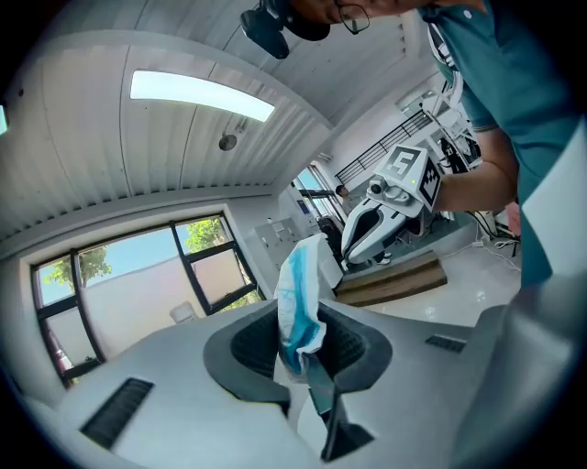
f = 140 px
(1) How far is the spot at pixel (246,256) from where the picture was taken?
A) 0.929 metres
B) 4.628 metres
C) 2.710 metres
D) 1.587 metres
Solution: C)
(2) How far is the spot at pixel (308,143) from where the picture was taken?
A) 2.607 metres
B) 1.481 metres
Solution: A)
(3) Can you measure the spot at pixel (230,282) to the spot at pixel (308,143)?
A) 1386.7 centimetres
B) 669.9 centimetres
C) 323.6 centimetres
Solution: C)
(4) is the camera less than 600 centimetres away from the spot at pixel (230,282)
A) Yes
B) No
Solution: A)
